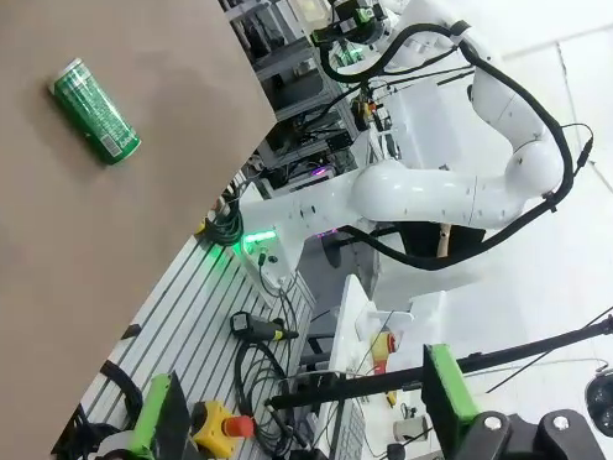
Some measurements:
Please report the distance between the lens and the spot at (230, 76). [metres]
0.980 metres
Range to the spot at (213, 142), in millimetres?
831 millimetres
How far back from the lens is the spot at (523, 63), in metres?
3.561 metres
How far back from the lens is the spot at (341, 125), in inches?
102.1 inches
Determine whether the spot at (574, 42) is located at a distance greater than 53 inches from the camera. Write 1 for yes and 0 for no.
1
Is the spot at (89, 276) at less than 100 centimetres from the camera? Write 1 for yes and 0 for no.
1
